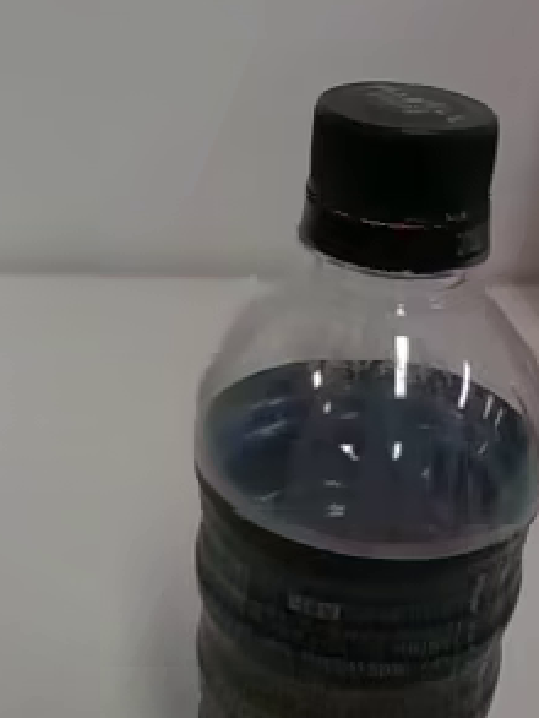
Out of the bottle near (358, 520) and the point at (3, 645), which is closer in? bottle near (358, 520)
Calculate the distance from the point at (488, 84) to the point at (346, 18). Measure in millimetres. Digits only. 79
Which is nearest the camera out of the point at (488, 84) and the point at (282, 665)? point at (282, 665)
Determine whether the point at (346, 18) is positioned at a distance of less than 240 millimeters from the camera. No
